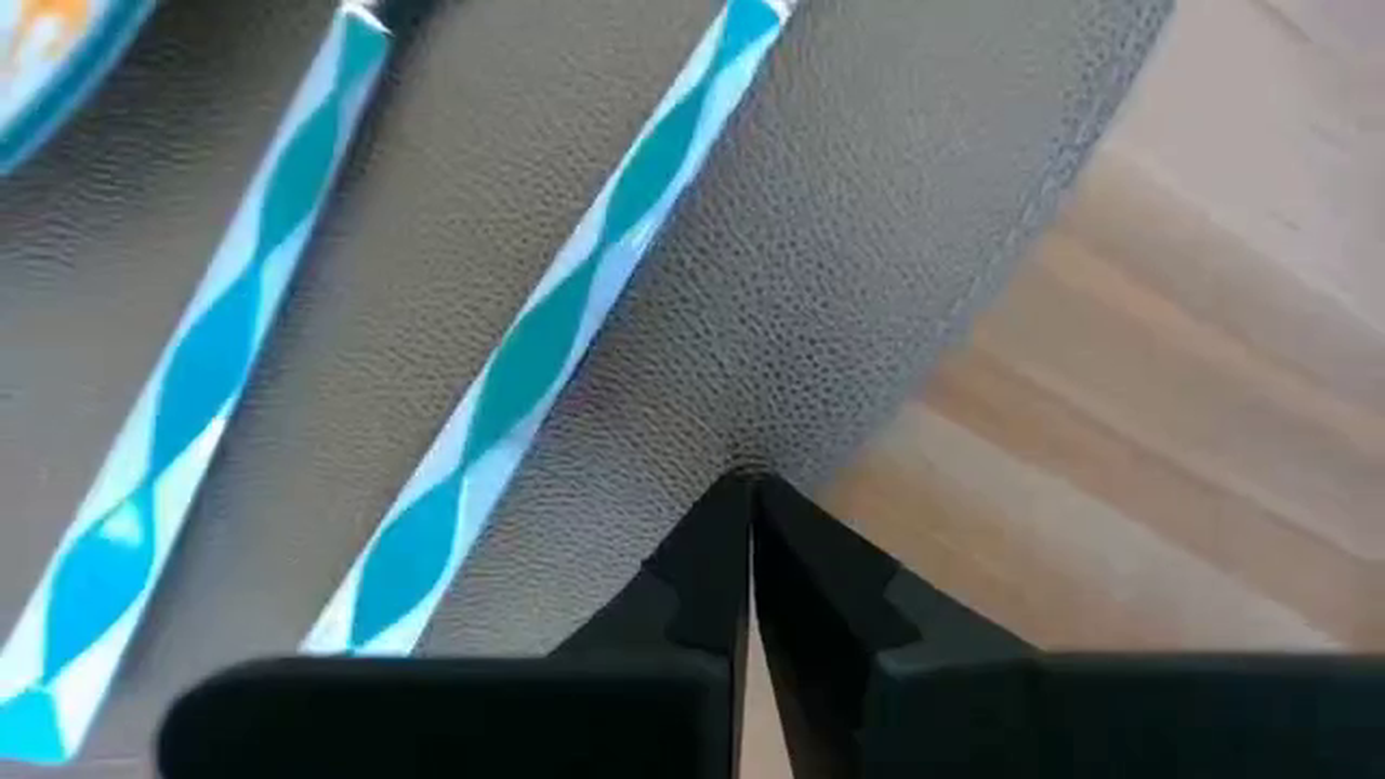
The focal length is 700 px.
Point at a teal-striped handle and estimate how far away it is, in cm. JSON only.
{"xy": [70, 639], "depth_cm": 10.4}
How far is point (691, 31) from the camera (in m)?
0.10
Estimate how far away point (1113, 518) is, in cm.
11.7
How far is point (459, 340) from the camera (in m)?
0.10
